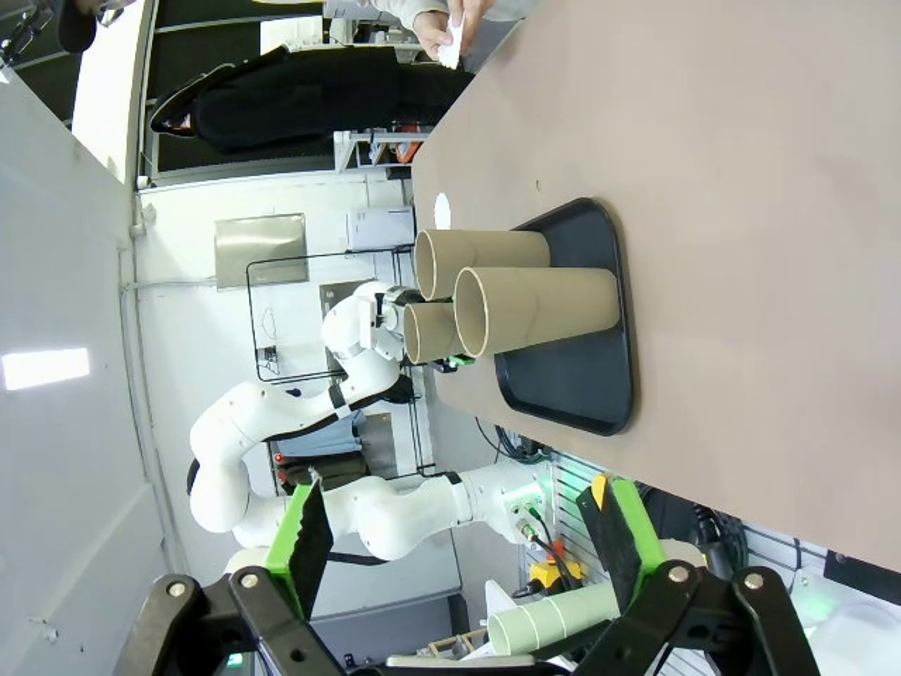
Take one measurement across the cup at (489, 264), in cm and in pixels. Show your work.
Real size ~ 16.6 cm
Edge pixels: (416, 264), (546, 264)
Size in pixels = 546 - 416 = 130 px
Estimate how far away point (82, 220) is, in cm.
277.1
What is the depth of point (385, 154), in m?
3.478
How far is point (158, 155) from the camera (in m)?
3.847
